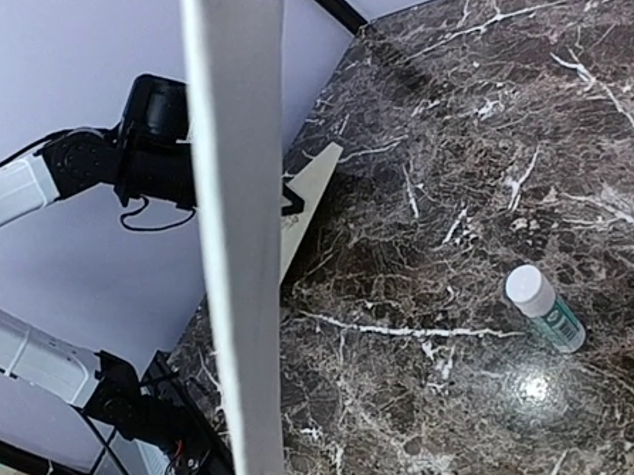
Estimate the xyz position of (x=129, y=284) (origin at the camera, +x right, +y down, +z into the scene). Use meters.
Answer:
(-0.299, 0.075, 0.737)

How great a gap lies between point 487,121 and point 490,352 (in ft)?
0.82

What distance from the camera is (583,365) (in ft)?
0.95

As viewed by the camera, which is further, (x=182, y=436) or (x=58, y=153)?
(x=182, y=436)

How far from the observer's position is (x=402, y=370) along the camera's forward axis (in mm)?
406

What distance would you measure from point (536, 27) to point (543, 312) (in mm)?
380

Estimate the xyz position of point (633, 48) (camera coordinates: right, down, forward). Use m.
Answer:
(0.301, -0.174, 0.370)

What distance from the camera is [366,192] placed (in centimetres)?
58.3

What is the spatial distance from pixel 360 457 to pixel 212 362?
32.1cm

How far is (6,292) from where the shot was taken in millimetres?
630

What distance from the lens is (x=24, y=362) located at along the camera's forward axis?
46.4 cm

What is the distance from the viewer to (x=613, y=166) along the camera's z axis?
0.34m

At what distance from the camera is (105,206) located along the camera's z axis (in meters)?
0.70

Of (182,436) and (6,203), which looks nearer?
(6,203)

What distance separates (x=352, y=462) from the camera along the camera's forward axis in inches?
15.18

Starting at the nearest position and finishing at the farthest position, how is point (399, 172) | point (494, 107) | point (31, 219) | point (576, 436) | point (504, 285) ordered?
point (576, 436) → point (504, 285) → point (494, 107) → point (399, 172) → point (31, 219)

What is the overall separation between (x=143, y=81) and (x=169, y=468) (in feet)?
1.54

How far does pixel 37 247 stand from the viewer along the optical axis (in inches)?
25.62

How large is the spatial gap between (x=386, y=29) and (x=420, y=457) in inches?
26.59

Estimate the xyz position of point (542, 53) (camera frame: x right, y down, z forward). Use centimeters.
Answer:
(24.6, -19.6, 46.3)

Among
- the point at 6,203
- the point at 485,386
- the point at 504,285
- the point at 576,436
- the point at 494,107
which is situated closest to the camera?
the point at 576,436

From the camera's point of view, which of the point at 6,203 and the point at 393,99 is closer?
the point at 6,203

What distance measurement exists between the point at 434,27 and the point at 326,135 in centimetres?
23.4
